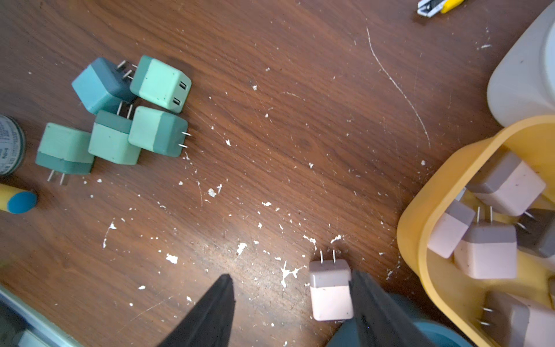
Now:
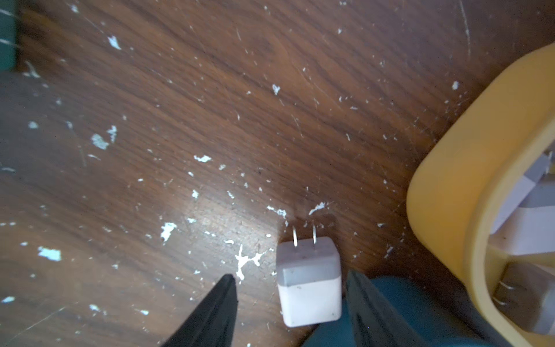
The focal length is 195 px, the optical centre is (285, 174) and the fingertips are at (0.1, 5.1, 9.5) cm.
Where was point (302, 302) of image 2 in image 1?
[326, 301]
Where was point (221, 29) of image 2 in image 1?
[282, 135]
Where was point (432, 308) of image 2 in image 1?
[424, 317]
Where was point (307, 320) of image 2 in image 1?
[330, 316]
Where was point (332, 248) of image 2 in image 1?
[346, 265]
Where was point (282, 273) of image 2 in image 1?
[313, 278]
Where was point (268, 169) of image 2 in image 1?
[305, 211]
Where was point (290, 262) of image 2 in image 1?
[318, 271]
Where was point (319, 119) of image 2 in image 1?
[336, 182]
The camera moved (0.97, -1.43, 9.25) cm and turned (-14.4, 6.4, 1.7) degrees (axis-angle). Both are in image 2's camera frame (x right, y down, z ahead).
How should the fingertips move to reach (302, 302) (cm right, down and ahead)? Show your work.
Same point in image 1: (326, 301)
Lens distortion: small
Corrected for the turn = (326, 301) rotated by (14.4, -6.4, -1.7) degrees = (303, 238)
Disparity in y = 238 - 302 = -64 px
Pixels from centre = 238 - 174 = 64 px
Depth = (focal length · move down - pixels from centre · move ahead) / disparity = (195 · (-1.43) - 64 · 9.25) / (-64) = (-278.85 - 592) / (-64) = -870.85 / (-64) = 13.6 cm
Right of the camera ≈ 1.2 cm
Down from the camera ≈ 8.3 cm
From the fingertips = (right, down, depth) - fingertips = (1.2, 8.3, 13.6) - (0.1, 5.1, 9.5) = (1.1, 3.2, 4.1) cm
Is that point where the fingertips would close? no
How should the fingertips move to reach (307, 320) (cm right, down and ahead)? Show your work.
Same point in image 1: (330, 316)
Lens distortion: small
Corrected for the turn = (330, 316) rotated by (14.4, -6.4, -1.7) degrees = (306, 249)
Disparity in y = 249 - 320 = -71 px
Pixels from centre = 249 - 174 = 75 px
Depth = (focal length · move down - pixels from centre · move ahead) / disparity = (195 · (-1.43) - 75 · 9.25) / (-71) = (-278.85 - 693.75) / (-71) = -972.6 / (-71) = 13.7 cm
Right of the camera ≈ 1.6 cm
Down from the camera ≈ 9.6 cm
From the fingertips = (right, down, depth) - fingertips = (1.6, 9.6, 13.7) - (0.1, 5.1, 9.5) = (1.5, 4.5, 4.2) cm
Is that point where the fingertips would close? no
